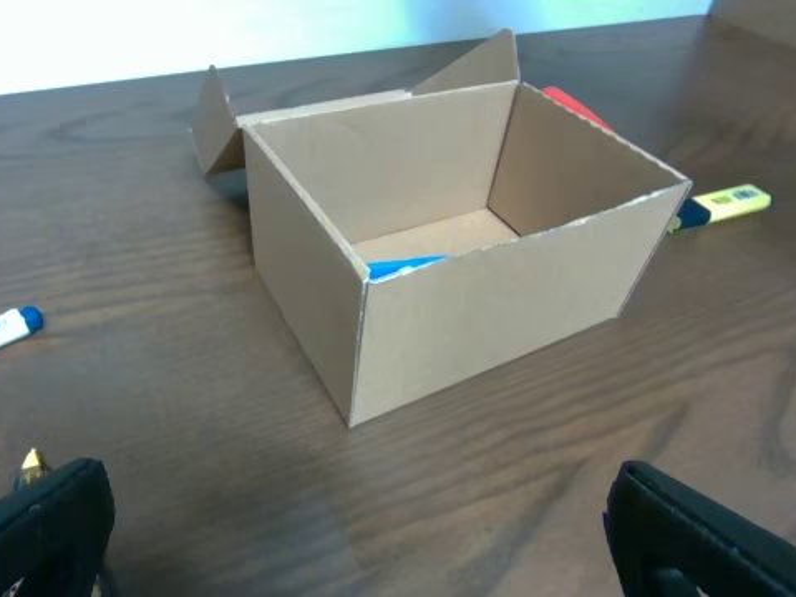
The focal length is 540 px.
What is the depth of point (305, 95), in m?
0.550
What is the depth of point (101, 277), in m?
0.334
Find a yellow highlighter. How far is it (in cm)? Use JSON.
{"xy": [718, 206], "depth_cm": 41.5}
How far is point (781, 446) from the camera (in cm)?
27.6
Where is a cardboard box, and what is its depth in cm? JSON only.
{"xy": [453, 168], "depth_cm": 37.8}
